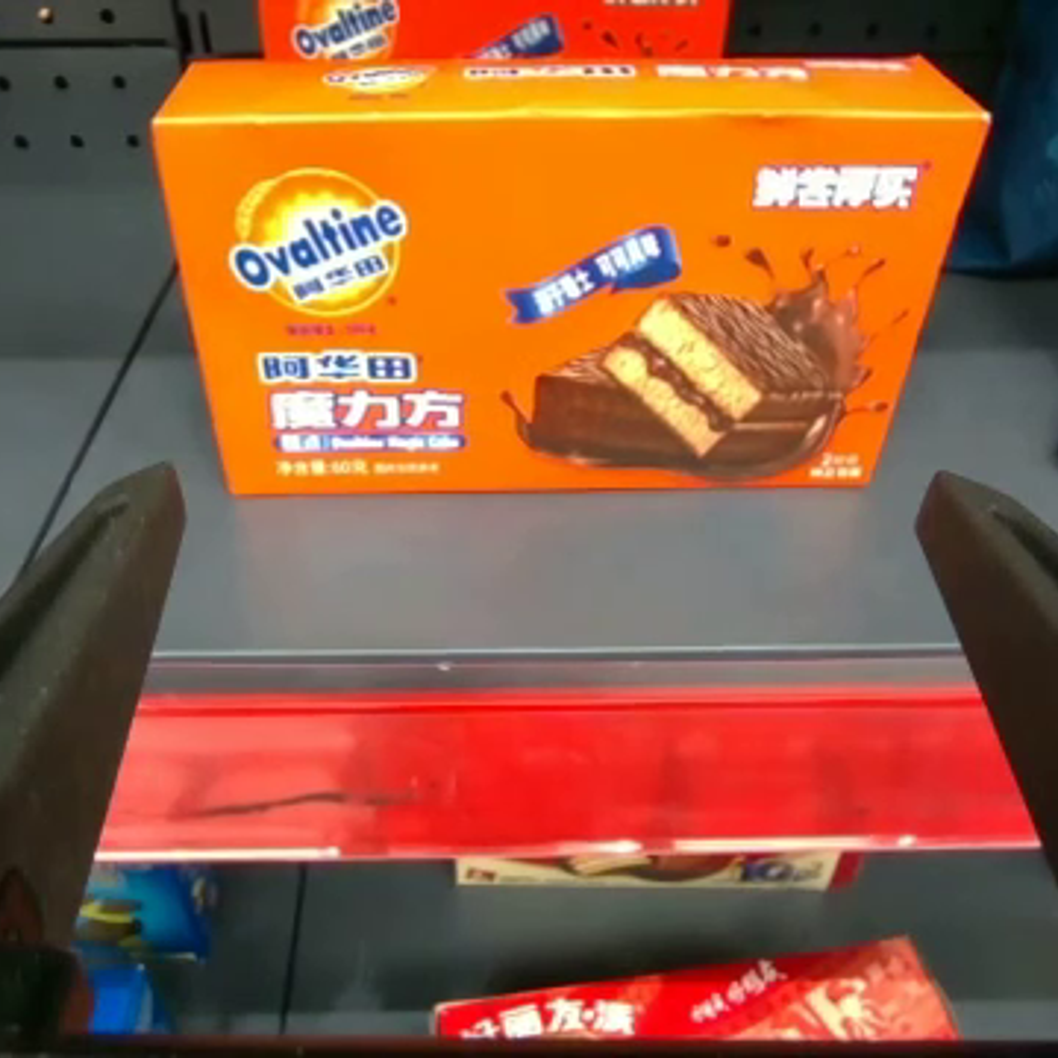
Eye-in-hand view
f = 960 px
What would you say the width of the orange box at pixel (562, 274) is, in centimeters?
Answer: 10.9 cm
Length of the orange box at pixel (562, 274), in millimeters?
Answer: 183 mm
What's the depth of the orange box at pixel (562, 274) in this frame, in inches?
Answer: 9.2 in
